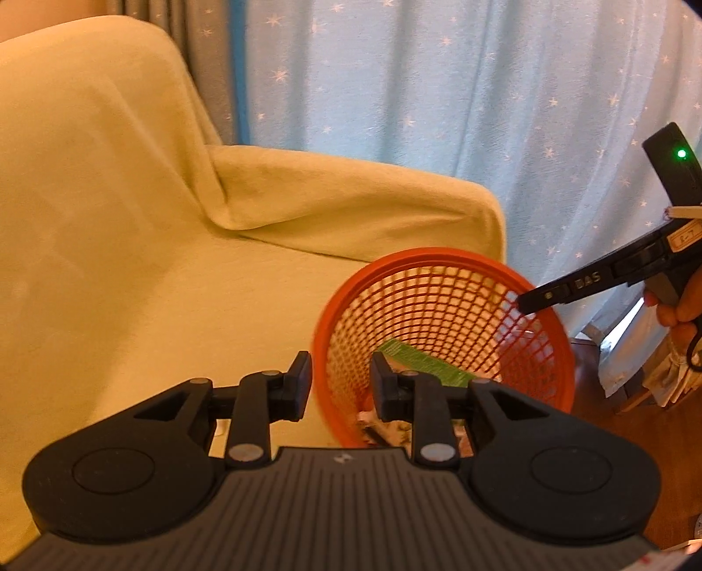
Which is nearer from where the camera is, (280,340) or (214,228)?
(280,340)

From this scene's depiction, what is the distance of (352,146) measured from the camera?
596 millimetres

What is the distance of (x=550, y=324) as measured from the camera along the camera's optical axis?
25.2 centimetres

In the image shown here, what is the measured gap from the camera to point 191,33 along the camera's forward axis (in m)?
0.421

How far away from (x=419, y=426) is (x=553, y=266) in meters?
0.745

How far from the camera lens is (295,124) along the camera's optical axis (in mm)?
582

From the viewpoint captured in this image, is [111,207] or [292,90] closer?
[111,207]

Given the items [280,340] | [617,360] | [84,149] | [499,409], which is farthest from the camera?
[617,360]

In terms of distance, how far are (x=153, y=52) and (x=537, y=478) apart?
1.865 ft

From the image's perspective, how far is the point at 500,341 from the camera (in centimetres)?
31.2

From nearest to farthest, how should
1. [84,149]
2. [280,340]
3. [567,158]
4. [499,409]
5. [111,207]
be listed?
[499,409]
[84,149]
[111,207]
[280,340]
[567,158]

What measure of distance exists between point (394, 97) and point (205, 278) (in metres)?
0.458

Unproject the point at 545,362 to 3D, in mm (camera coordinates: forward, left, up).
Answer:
(260, -188, -75)

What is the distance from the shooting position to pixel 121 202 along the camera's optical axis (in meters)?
0.354

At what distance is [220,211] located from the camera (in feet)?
1.851

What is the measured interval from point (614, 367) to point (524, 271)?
56.7 centimetres

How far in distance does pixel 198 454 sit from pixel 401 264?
256 mm

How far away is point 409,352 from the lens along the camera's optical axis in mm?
345

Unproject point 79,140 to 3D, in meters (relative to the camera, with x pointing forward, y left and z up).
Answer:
(0.252, 0.297, 0.159)

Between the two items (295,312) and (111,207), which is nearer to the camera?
(111,207)

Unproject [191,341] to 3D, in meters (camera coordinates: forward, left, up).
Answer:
(0.425, 0.215, -0.084)

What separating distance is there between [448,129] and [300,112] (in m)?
0.279

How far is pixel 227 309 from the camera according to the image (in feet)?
1.560
